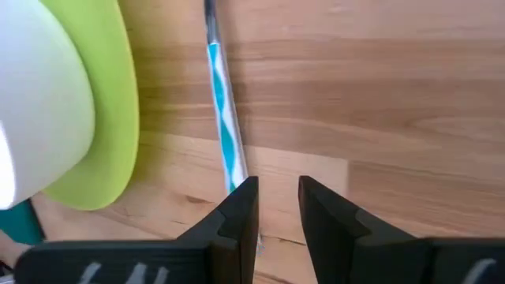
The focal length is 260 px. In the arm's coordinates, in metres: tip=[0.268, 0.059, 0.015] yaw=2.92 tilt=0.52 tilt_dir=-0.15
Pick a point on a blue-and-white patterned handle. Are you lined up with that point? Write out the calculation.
Blue-and-white patterned handle: pixel (222, 129)
Spot straight below the gripper: (302, 162)
Error right in the image ~ -0.041 m
Error up in the image ~ 0.013 m
Image right, in the arm's axes = (cos(yaw), sin(yaw)) = (cos(2.92), sin(2.92)) = (-0.976, 0.220)
Image up, in the arm's axes = (-sin(yaw), cos(yaw)) = (-0.220, -0.976)
Move = error right * image right + error up * image up = -0.041 * (-0.976, 0.220) + 0.013 * (-0.220, -0.976) = (0.037, -0.022) m
Goal = tip + move = (0.268, 0.059) + (0.037, -0.022) = (0.305, 0.037) m
Distance to move = sqrt(0.037**2 + (-0.022)**2) = 0.043 m
Lined up (within 0.02 m)? 0.043 >= 0.02, so no
